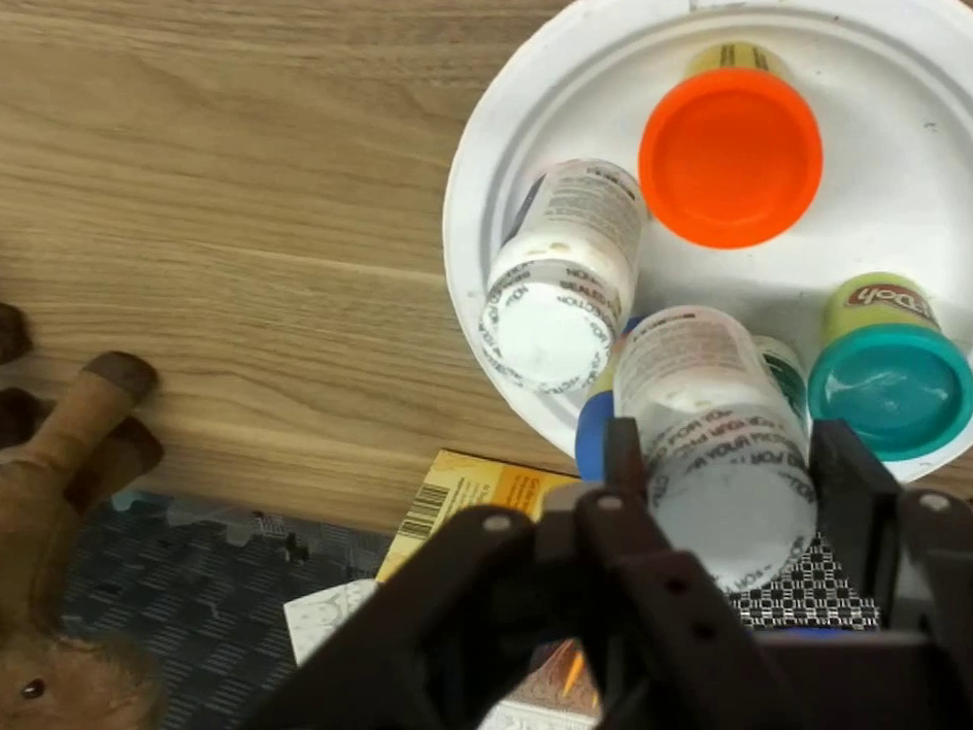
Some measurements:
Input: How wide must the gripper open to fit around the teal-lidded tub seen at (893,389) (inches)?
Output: 1.9 in
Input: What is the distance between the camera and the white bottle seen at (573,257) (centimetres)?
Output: 21.8 cm
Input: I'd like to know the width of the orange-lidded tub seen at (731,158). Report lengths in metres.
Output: 0.051 m
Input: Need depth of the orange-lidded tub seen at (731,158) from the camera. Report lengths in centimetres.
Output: 21.0 cm
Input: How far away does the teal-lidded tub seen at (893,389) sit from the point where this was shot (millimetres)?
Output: 241 mm
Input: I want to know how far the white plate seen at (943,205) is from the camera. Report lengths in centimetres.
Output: 25.7 cm
